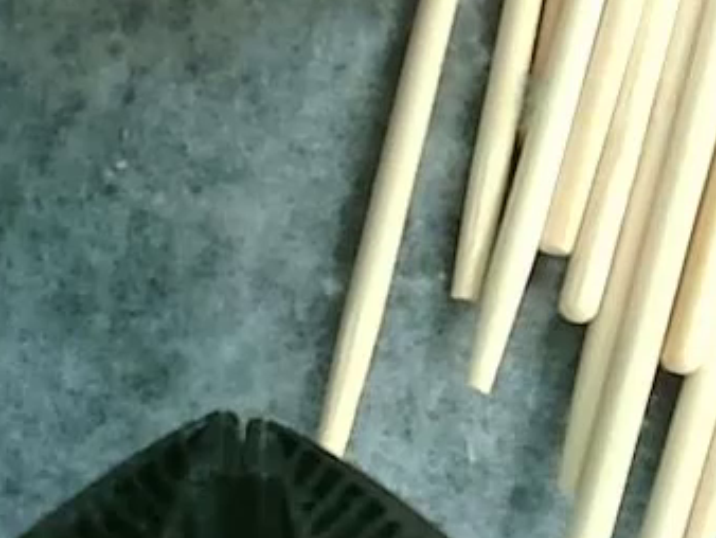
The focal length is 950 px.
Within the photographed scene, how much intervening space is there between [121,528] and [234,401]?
5.7 centimetres

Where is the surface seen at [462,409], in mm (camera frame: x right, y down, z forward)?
(18, 24, 168)

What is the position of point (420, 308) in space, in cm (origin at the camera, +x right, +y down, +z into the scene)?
(1.1, 0.7, 16.7)

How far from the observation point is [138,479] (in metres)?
0.113

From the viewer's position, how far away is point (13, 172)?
6.20 inches

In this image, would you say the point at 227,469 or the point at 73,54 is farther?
the point at 73,54

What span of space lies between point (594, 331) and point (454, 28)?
0.188 feet

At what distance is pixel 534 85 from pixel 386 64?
0.084 ft

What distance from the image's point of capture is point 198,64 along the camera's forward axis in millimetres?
161

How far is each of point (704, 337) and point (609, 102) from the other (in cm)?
4.1

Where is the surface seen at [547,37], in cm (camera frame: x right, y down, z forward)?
(3.2, -3.9, 16.2)

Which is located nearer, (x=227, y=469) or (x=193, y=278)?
(x=227, y=469)

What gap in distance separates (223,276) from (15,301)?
0.035 metres

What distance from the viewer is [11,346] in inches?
6.17

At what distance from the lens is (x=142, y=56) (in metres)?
0.160

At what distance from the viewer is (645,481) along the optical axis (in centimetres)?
16.7

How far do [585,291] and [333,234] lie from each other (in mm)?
43

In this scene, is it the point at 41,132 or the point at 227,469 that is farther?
the point at 41,132

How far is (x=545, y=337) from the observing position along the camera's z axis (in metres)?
0.169

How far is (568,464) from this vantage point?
0.165 m

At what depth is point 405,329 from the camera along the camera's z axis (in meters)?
0.167
